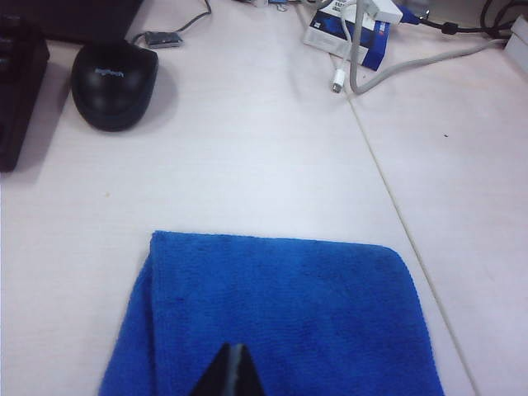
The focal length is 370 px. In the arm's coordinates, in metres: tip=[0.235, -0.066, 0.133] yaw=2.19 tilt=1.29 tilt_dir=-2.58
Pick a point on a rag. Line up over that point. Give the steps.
Rag: at (272, 322)
Going straight down, the gripper lands: below the image
Error right in the image ≈ 0.029 m
Error up in the image ≈ 0.056 m
Image right, in the arm's axes = (cos(yaw), sin(yaw)) = (cos(2.19), sin(2.19)) = (-0.580, 0.814)
Image up, in the arm's axes = (-sin(yaw), cos(yaw)) = (-0.814, -0.580)
Move = error right × image right + error up × image up = 0.029 × (-0.580, 0.814) + 0.056 × (-0.814, -0.580) = (-0.062, -0.009) m
New position = tip + move = (0.235, -0.066) + (-0.062, -0.009) = (0.173, -0.075) m
Length of the move = √((-0.062)² + (-0.009)²) = 0.063 m
Lined up already (within 0.02 m)? 0.063 ≥ 0.02, so no
